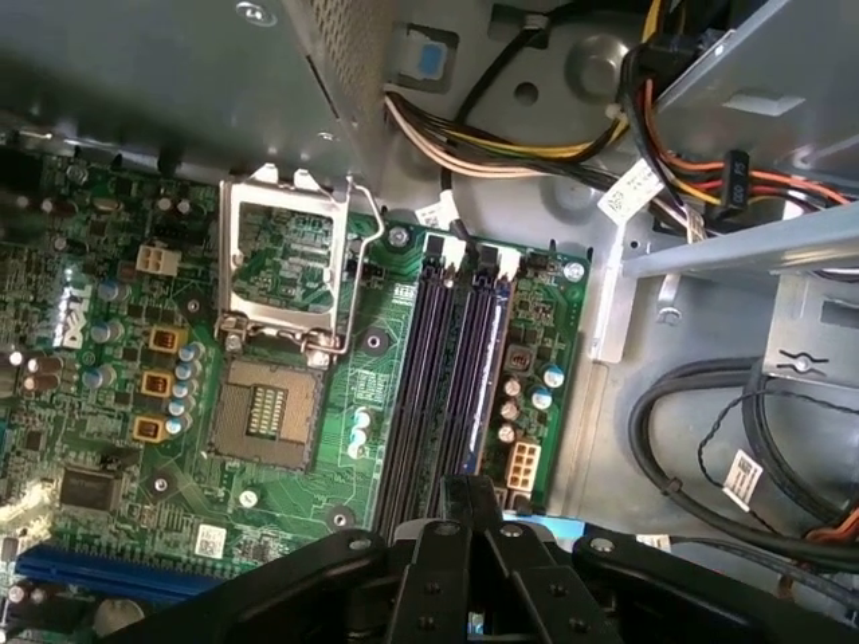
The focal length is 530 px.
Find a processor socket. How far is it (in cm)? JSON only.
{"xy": [277, 409], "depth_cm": 21.5}
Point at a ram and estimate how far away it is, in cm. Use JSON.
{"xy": [486, 374], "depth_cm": 18.7}
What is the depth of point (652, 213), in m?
0.209
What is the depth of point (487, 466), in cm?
20.5
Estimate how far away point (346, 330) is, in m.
0.207
